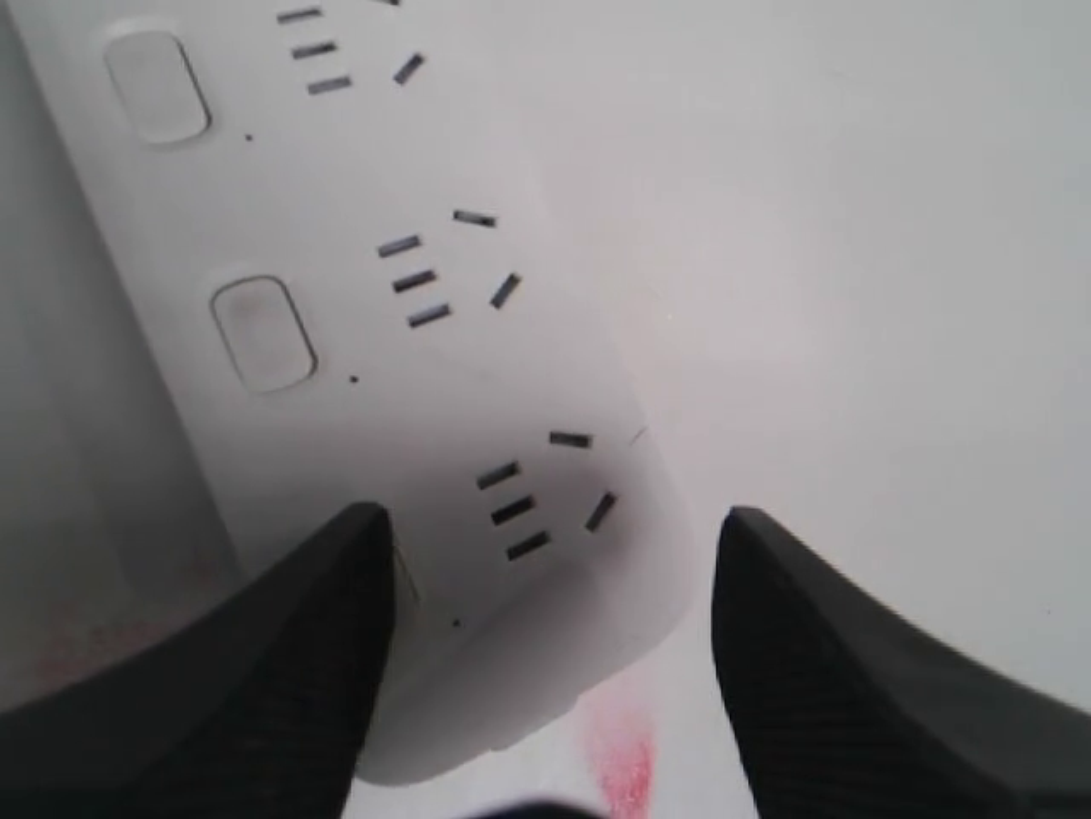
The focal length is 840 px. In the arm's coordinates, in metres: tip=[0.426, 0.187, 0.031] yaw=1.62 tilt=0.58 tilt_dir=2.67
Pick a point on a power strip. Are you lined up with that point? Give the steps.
Power strip: pixel (513, 429)
Going straight down, the gripper lands at: (514, 592)
Offset right in the image ~ -0.001 m
Offset up in the image ~ 0.027 m
Image right, in the arm's axes = (cos(yaw), sin(yaw)) = (cos(1.62), sin(1.62)) = (-0.049, 0.999)
Image up, in the arm's axes = (-sin(yaw), cos(yaw)) = (-0.999, -0.049)
Move = offset right * image right + offset up * image up = -0.001 * (-0.049, 0.999) + 0.027 * (-0.999, -0.049) = (-0.027, -0.002) m
Target = tip + move = (0.426, 0.187) + (-0.027, -0.002) = (0.399, 0.185) m
Length of the move = sqrt((-0.027)**2 + (-0.002)**2) = 0.027 m
Lined up (within 0.02 m)? 0.027 >= 0.02, so no
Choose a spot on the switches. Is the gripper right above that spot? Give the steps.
Switches: pixel (265, 333)
Going straight down, the gripper lands at: (514, 592)
Offset right in the image ~ -0.041 m
Offset up in the image ~ 0.040 m
Image right, in the arm's axes = (cos(yaw), sin(yaw)) = (cos(1.62), sin(1.62)) = (-0.049, 0.999)
Image up, in the arm's axes = (-sin(yaw), cos(yaw)) = (-0.999, -0.049)
Move = offset right * image right + offset up * image up = -0.041 * (-0.049, 0.999) + 0.040 * (-0.999, -0.049) = (-0.038, -0.043) m
Target = tip + move = (0.426, 0.187) + (-0.038, -0.043) = (0.388, 0.144) m
Length of the move = sqrt((-0.038)**2 + (-0.043)**2) = 0.057 m
Lined up (within 0.02 m)? 0.057 >= 0.02, so no
